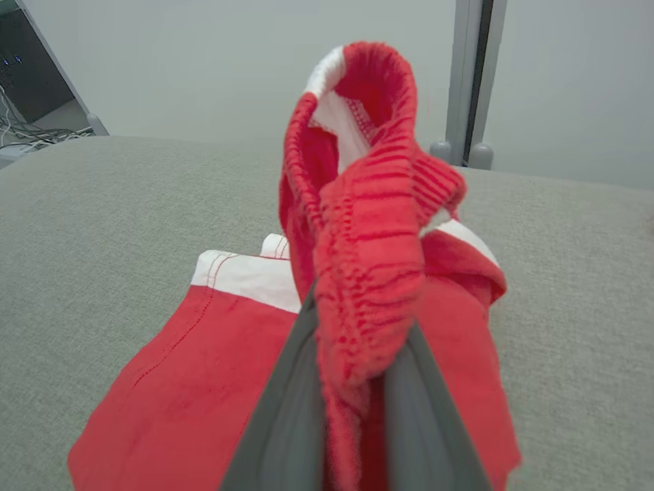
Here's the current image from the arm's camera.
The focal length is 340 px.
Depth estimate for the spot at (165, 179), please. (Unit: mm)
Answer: 378
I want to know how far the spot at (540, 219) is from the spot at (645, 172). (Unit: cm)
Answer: 41.6
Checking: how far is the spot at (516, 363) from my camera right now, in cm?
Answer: 16.5
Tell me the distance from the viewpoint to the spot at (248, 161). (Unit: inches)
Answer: 15.4
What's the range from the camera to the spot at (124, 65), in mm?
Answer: 814
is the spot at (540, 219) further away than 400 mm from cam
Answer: nope
